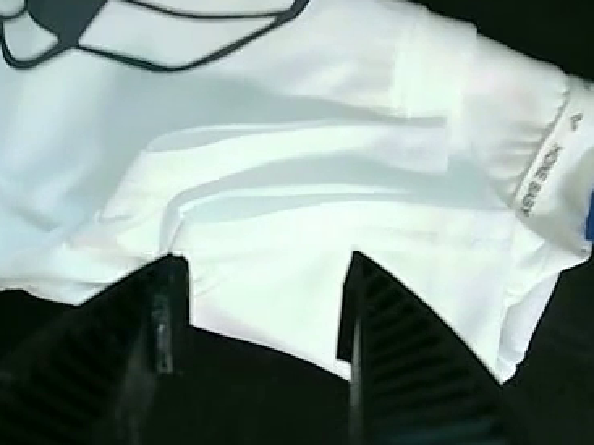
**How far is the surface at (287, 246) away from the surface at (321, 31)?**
76 mm

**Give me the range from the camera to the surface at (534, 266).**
275 mm

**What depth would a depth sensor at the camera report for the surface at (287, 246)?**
263 mm

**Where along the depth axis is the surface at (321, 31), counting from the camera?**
245 mm

